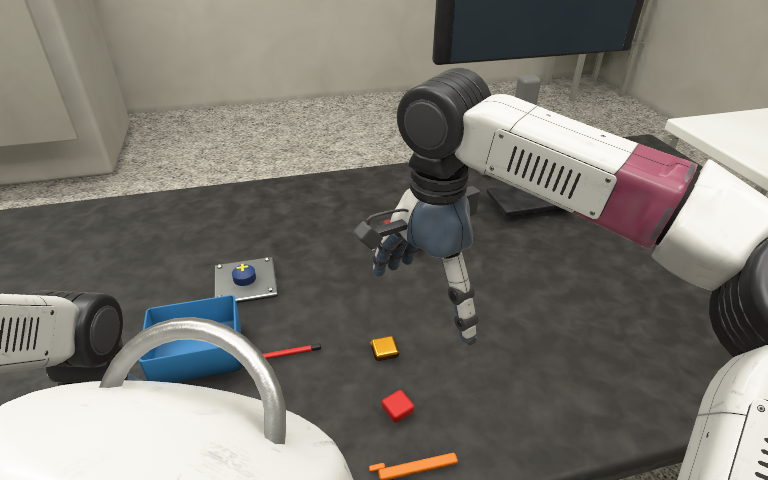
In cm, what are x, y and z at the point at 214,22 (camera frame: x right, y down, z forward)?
(-123.2, -158.0, 367.3)

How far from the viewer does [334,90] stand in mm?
4196

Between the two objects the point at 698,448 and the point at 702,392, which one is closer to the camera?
the point at 698,448

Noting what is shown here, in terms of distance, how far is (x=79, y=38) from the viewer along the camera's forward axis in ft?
9.35

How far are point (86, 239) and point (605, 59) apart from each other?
4.54 metres

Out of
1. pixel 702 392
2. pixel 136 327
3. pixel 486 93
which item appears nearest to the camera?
pixel 486 93

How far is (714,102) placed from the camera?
11.546 feet

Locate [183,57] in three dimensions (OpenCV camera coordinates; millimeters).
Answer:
(-1490, -1356, 3756)

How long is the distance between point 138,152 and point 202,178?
62.4cm

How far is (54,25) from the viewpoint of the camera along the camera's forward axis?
8.500ft

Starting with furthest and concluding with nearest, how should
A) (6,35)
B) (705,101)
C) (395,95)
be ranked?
1. (395,95)
2. (705,101)
3. (6,35)

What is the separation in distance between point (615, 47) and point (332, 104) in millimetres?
2874

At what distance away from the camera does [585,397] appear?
928 mm

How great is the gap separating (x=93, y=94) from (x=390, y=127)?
75.29 inches

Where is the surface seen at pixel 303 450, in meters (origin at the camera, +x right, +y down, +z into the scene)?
(-0.024, 0.063, 0.151)

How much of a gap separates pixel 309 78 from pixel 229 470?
4.22 m

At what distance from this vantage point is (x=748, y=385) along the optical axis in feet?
1.04

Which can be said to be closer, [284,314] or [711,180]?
[711,180]

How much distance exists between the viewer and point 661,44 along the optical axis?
3894 mm

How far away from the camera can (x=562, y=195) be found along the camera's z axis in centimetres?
41.9

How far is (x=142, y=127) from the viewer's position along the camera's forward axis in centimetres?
369.3

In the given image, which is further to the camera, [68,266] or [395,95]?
[395,95]

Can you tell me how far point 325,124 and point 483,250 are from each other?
2.73 m
